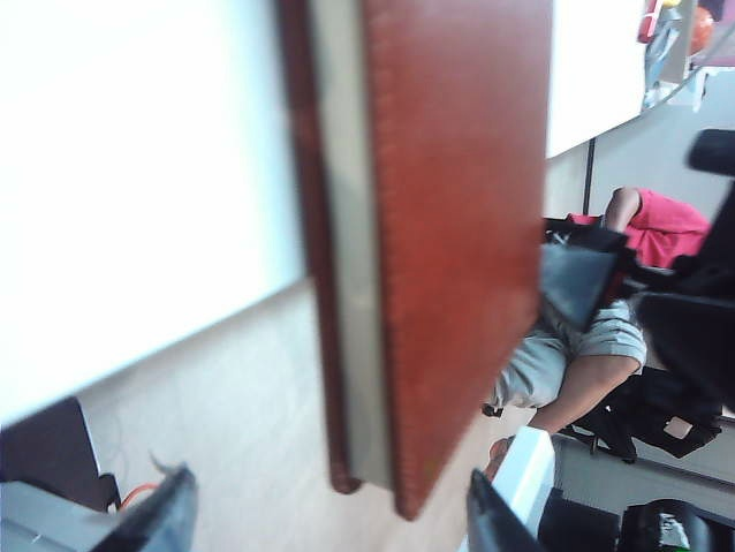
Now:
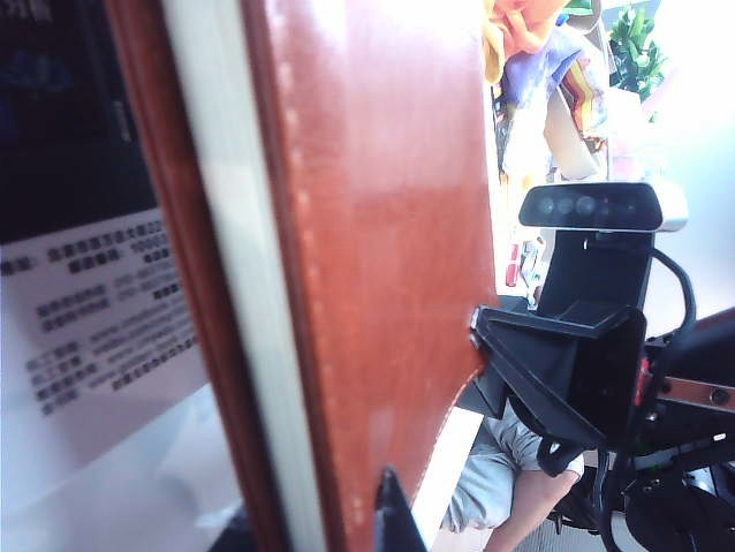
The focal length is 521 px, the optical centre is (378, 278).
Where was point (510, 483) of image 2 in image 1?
[563, 366]
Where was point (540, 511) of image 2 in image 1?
[591, 394]
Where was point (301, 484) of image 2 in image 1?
moved
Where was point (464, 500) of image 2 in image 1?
[512, 376]
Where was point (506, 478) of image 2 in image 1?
[558, 362]
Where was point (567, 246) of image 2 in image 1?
moved
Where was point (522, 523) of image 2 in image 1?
[569, 405]
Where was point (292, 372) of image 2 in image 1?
moved
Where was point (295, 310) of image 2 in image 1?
moved
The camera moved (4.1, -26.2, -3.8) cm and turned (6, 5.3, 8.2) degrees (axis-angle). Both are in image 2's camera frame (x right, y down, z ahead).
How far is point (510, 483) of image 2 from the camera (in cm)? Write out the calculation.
Same point in image 1: (563, 366)
Lens distortion: small
With the camera's turn undone = (563, 366) rotated by (-6, -5.3, -8.2) degrees = (528, 396)
Parallax in y = 396 - 483 = -87 px
Pixels from centre = 396 - 278 = 118 px
Depth = (focal length * move down - pixels from centre * move ahead) / parallax = (521 * (-26.2) - 118 * (-3.8)) / (-87) = (-13650.2 - (-448.4)) / (-87) = -13201.8 / (-87) = 151.7 cm
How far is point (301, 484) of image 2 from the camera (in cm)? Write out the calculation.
Same point in image 1: it moved, so can't triangulate
Depth by eye ~ 7.6 cm
